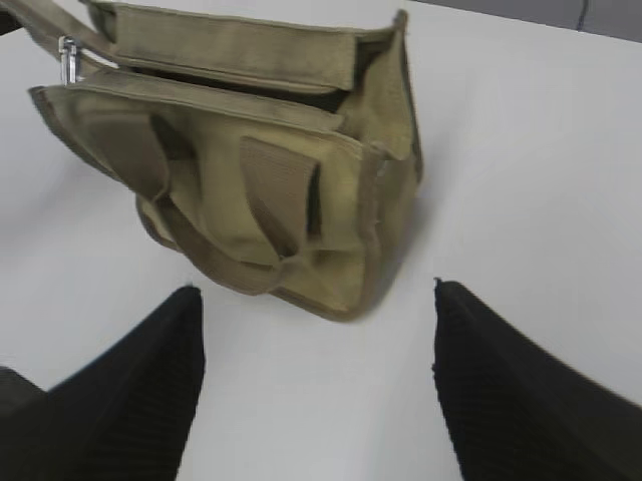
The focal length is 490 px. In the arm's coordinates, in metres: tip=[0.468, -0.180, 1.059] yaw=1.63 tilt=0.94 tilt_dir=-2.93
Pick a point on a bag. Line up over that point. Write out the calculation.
Bag: pixel (252, 170)
Spot straight below the gripper: (389, 430)
Offset right in the image ≈ -0.065 m
Offset up in the image ≈ 0.139 m
Image right, in the arm's axes = (cos(yaw), sin(yaw)) = (cos(1.63), sin(1.63)) = (-0.059, 0.998)
Image up, in the arm's axes = (-sin(yaw), cos(yaw)) = (-0.998, -0.059)
Move = offset right · image right + offset up · image up = -0.065 · (-0.059, 0.998) + 0.139 · (-0.998, -0.059) = (-0.135, -0.073) m
New position = tip + move = (0.468, -0.180) + (-0.135, -0.073) = (0.333, -0.253) m
Length of the move = √((-0.135)² + (-0.073)²) = 0.153 m
Lined up already (within 0.02 m)? 0.153 ≥ 0.02, so no
